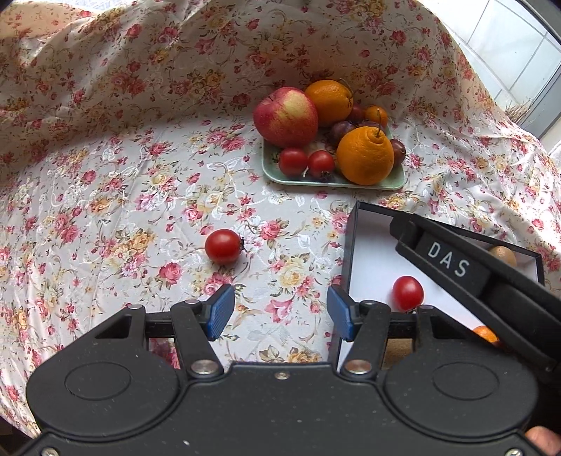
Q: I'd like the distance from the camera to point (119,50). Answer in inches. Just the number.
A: 9.3
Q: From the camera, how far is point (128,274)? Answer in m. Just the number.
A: 0.244
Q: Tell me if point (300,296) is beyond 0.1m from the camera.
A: Yes
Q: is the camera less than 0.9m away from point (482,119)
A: Yes
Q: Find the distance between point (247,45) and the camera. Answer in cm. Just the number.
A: 27.0
